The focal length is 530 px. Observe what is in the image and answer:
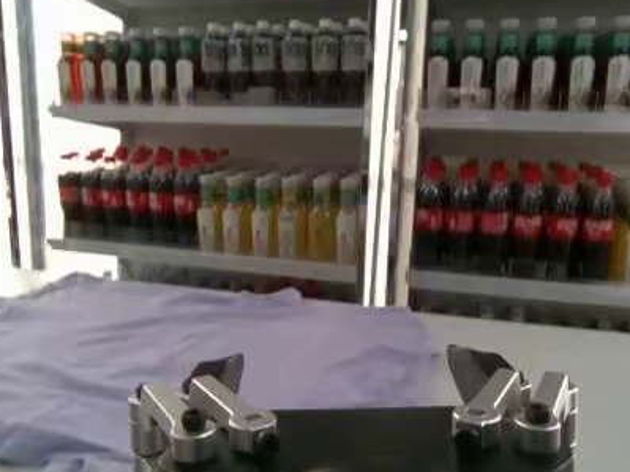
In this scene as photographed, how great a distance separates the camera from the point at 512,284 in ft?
2.040

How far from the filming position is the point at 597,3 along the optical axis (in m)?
0.704

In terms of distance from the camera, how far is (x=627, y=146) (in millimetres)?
732

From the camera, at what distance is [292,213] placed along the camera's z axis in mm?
688

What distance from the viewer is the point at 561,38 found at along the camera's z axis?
617 mm

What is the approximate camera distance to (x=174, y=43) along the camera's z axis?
0.764 meters
